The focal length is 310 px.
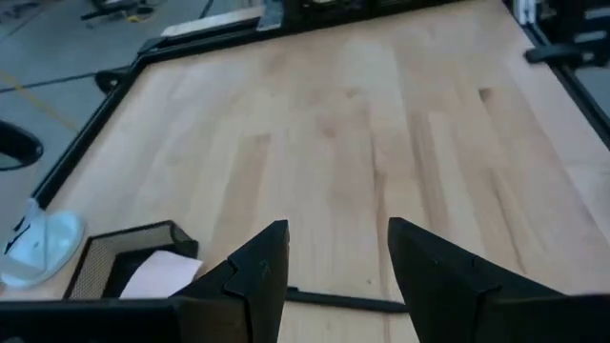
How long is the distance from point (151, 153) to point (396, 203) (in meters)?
0.39

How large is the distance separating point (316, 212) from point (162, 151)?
28.9cm

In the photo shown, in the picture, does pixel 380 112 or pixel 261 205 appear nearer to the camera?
pixel 261 205

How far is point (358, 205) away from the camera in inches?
13.28

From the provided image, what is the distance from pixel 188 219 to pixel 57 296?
0.562 ft

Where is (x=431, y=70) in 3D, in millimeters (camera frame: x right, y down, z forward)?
(182, -154, 452)

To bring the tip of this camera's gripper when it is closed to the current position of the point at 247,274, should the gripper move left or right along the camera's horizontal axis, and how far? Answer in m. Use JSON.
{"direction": "left", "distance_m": 0.023}

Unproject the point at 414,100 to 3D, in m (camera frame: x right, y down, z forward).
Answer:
(0.146, -0.101, 0.420)

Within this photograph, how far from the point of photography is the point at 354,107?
1.443ft

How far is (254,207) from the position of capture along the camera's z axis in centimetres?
37.1

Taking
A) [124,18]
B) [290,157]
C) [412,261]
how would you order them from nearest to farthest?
[412,261]
[290,157]
[124,18]

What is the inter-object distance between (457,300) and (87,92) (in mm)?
3476

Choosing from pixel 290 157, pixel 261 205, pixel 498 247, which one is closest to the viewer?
pixel 498 247

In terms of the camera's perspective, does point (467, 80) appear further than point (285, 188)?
Yes

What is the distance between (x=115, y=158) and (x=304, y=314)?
1.365 feet

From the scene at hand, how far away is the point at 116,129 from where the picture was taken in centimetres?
56.2

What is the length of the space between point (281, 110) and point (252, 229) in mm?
207

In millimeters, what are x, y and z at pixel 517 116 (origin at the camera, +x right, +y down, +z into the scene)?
(247, -68, 359)

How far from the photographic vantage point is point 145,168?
18.50 inches

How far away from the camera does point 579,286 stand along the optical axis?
241mm

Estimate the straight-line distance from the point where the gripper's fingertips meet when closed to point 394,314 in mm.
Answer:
192

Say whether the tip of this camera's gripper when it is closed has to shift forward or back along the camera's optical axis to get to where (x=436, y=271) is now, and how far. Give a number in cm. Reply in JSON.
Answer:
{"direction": "back", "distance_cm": 3.7}

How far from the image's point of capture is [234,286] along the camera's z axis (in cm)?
6.1

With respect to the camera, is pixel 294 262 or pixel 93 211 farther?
pixel 93 211

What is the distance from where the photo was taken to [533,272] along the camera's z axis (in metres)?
0.26

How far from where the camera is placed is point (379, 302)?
0.26 meters

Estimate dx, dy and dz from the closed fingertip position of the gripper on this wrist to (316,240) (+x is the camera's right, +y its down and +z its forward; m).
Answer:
(0.000, 0.050, 0.213)
